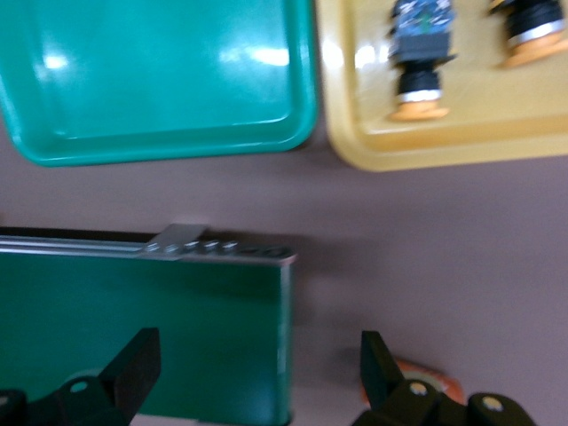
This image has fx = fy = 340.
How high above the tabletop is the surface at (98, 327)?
It's 2.7 inches up.
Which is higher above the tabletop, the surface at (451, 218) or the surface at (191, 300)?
It's the surface at (191, 300).
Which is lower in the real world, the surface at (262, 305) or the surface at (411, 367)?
It's the surface at (411, 367).
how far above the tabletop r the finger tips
I'd estimate 5.7 inches.
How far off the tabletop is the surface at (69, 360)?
It's 2.7 inches up.
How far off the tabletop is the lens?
It's 11.1 inches up.
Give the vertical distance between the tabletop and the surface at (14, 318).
Its height is 2.7 inches.
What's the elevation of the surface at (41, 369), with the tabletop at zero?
Its height is 2.7 inches.
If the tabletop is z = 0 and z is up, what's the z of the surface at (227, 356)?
Its height is 2.6 inches.
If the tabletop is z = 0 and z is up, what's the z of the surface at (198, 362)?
It's 2.6 inches up.
